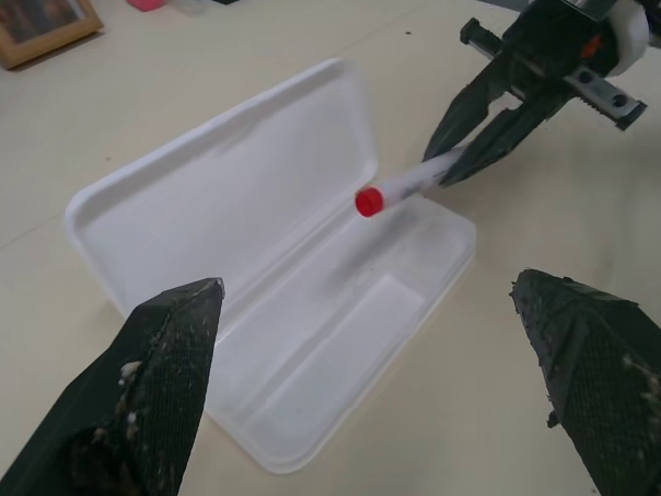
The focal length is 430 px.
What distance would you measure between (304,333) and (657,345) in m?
0.191

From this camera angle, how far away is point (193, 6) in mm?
571

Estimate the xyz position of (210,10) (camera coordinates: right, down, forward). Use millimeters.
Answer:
(-158, -314, 567)

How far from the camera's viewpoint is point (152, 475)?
62mm

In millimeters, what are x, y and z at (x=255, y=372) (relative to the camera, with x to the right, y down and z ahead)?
(-39, 66, 225)

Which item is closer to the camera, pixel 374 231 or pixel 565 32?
pixel 565 32

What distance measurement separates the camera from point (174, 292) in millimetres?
88

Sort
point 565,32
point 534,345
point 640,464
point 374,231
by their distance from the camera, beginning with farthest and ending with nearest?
point 374,231 → point 565,32 → point 534,345 → point 640,464

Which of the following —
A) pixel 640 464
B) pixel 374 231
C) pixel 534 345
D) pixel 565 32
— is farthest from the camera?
pixel 374 231

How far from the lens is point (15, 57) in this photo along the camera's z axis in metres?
0.473

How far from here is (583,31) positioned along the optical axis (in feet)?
0.625

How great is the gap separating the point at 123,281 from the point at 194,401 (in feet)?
0.457

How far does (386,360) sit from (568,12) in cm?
18.7

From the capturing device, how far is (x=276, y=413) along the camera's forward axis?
0.690ft

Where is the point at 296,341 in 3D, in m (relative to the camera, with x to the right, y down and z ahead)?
(-0.019, 0.052, 0.238)

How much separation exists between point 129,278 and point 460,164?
179mm

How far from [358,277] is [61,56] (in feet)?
1.535

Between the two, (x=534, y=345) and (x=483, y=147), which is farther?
(x=483, y=147)

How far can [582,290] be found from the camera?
0.263 feet

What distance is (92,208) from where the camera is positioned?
0.182 meters

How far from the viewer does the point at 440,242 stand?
0.928 ft

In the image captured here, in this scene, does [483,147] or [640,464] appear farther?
[483,147]

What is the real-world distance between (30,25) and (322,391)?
1.747 ft
